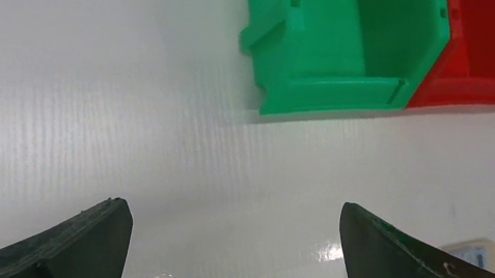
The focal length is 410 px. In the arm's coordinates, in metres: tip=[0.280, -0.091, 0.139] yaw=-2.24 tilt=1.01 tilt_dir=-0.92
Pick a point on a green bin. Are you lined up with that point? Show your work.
Green bin: pixel (335, 44)
Going straight down, the gripper lands at: (168, 198)
Offset right in the picture ≈ 0.129 m
Offset up in the picture ≈ 0.122 m
Picture right, in the arm's axes = (cos(yaw), sin(yaw)) = (cos(-2.24), sin(-2.24)) = (-0.620, -0.784)
Picture up, in the arm's axes = (-sin(yaw), cos(yaw)) = (0.784, -0.620)
Move = offset right × picture right + offset up × picture up = 0.129 × (-0.620, -0.784) + 0.122 × (0.784, -0.620) = (0.016, -0.177) m
New position = tip + move = (0.280, -0.091) + (0.016, -0.177) = (0.296, -0.268) m
Length of the move = √(0.016² + (-0.177)²) = 0.178 m
Lined up (within 0.02 m)? 0.178 ≥ 0.02, so no
